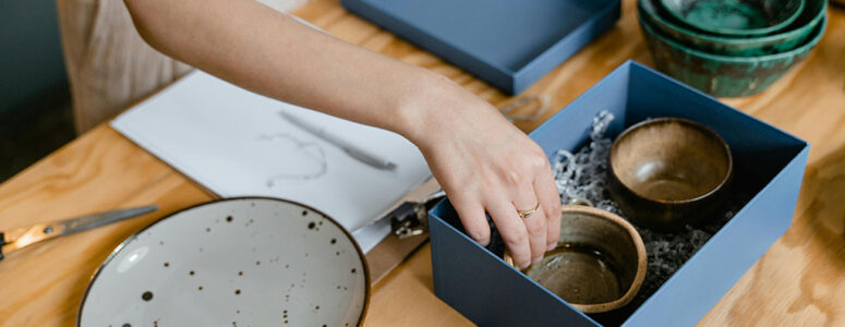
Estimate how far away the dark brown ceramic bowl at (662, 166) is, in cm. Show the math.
Edges: (607, 168), (733, 168)
Actual span ≈ 13.9 cm
Span in the image = 733 - 607 = 126 px
Focal length ≈ 720 px
Distance from the camera = focal length · actual span / span in the image = 720 · 13.9 / 126 = 79.4 cm
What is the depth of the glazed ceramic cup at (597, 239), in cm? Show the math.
Edges: (586, 204), (586, 313)
Actual span ≈ 10.6 cm
Span in the image = 313 - 204 = 109 px
Distance from the camera = focal length · actual span / span in the image = 720 · 10.6 / 109 = 70.0 cm
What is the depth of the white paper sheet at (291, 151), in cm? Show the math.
Edges: (110, 122), (390, 231)
Actual span ≈ 36.5 cm
Span in the image = √((390 - 110)² + (231 - 122)²) = 300 px
Distance from the camera = focal length · actual span / span in the image = 720 · 36.5 / 300 = 87.6 cm
